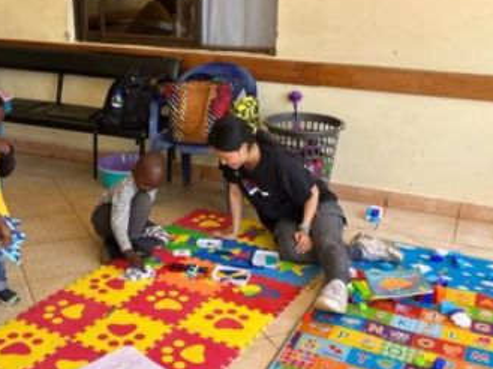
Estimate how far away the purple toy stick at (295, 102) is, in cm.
356.6
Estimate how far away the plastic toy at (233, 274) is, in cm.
267.2
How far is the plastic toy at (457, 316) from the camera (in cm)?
234.8
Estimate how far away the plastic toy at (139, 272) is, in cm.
266.8
